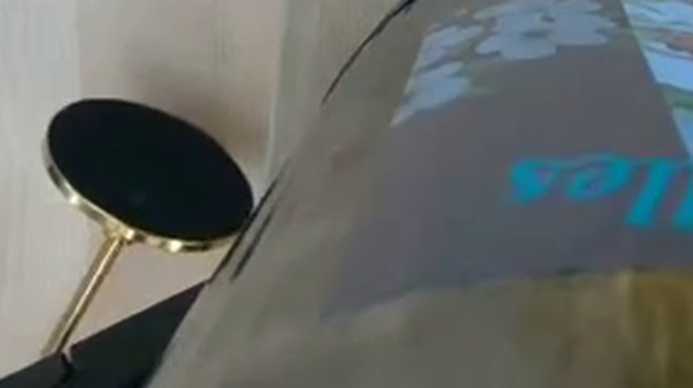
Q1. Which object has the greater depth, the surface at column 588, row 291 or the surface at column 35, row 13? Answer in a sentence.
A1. Checking the surface at column 588, row 291 against the surface at column 35, row 13, the farther from the camera turns out to be the surface at column 35, row 13.

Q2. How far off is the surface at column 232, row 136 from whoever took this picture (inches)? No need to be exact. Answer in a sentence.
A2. The surface at column 232, row 136 is at a depth of 12in.

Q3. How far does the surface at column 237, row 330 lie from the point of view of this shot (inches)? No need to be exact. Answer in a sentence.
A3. The surface at column 237, row 330 lies at roughly 3in from the camera.

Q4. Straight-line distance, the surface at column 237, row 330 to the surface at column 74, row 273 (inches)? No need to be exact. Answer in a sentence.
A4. The actual distance between the surface at column 237, row 330 and the surface at column 74, row 273 is close to 11in.

